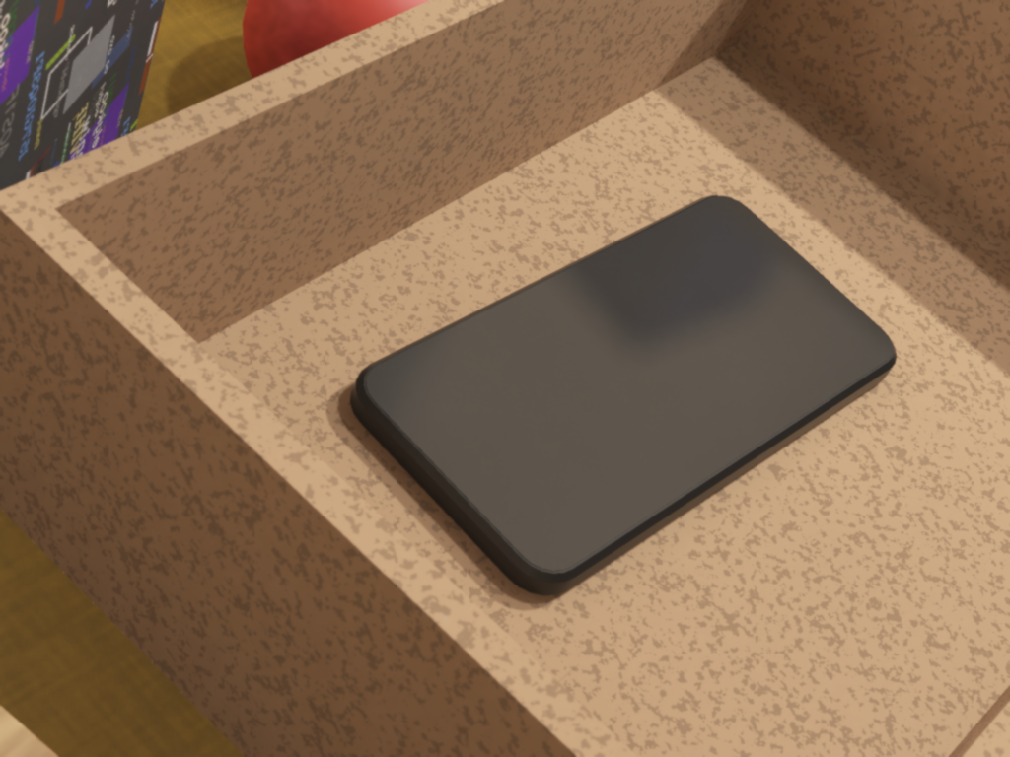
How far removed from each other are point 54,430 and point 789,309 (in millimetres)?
209

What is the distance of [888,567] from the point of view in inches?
18.09

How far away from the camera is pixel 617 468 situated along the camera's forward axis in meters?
0.441

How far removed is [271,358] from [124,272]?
0.061 metres

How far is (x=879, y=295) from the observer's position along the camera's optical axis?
527mm

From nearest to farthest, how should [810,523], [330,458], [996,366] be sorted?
[330,458] < [810,523] < [996,366]

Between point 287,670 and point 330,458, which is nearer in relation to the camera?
point 287,670

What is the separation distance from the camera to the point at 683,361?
1.550 feet

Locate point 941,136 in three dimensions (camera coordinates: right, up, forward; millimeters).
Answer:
(127, 70, 557)

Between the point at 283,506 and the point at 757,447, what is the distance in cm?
16.5

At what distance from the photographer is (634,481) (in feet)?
1.445

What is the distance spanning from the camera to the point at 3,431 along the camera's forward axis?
0.381 metres

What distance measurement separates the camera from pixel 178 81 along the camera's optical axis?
0.499 meters

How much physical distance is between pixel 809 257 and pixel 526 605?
0.160m

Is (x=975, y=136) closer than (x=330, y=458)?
No

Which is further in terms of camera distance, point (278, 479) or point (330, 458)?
point (330, 458)

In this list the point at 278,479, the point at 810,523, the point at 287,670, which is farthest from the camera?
the point at 810,523

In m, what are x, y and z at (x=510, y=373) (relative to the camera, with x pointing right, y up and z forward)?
(0.001, 0.001, 0.451)

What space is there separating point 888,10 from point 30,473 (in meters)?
0.293

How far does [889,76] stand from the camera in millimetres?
559

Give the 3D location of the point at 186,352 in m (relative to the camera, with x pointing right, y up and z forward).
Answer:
(-0.056, 0.005, 0.338)

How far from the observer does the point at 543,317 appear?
1.532 feet

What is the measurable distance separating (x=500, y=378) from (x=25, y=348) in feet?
0.410
